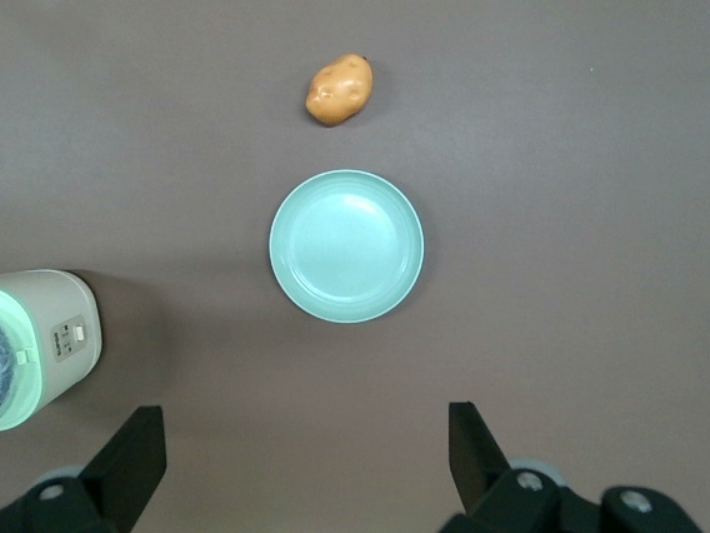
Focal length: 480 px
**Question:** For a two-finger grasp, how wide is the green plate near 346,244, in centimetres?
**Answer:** 19.9 cm.

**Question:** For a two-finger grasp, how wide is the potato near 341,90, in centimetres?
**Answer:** 9.2 cm.

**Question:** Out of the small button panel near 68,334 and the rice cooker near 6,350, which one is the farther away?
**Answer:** The small button panel.

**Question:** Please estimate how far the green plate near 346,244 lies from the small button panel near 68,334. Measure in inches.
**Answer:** 14.0 in.

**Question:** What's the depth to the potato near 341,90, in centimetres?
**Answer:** 57.6 cm.

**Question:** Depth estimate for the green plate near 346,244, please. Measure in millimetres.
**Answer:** 633 mm.

